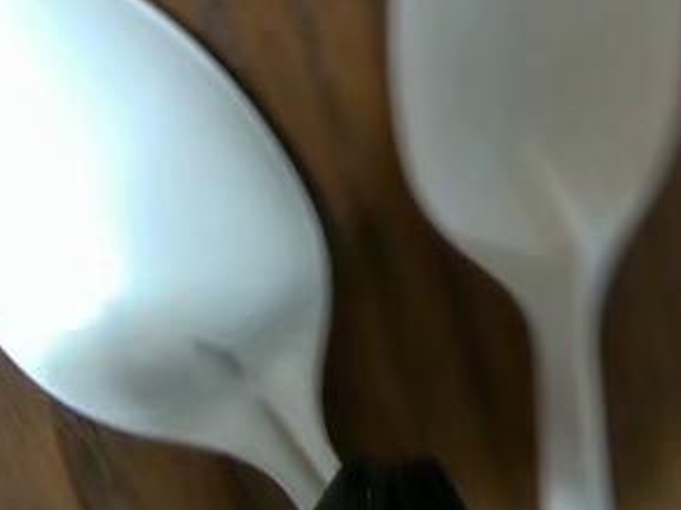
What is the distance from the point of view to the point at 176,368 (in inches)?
3.71

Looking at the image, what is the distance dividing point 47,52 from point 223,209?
0.03m

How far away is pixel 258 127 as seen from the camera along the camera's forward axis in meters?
0.09

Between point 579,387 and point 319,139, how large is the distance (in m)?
0.06

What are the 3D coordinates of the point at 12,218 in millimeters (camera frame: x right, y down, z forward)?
(-36, -4, 85)

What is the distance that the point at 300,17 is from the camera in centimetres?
8.7

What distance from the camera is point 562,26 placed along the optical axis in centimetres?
9.0

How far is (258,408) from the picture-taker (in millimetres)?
99

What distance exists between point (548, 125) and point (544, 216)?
12mm

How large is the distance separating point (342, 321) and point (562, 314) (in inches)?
1.28

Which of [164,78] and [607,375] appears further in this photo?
[607,375]

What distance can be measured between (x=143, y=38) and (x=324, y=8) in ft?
0.07

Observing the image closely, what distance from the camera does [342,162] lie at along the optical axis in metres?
0.09

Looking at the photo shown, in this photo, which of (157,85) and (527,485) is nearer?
(157,85)

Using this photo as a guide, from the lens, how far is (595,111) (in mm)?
94

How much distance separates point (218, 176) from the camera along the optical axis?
8.9 cm

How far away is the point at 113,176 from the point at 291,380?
3.4cm

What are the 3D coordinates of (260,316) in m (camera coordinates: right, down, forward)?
(-0.010, 0.008, 0.095)

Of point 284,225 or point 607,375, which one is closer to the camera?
point 284,225

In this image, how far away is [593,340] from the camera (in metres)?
0.11

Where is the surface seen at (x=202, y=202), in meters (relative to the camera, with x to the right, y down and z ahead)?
(-0.016, -0.006, 0.089)
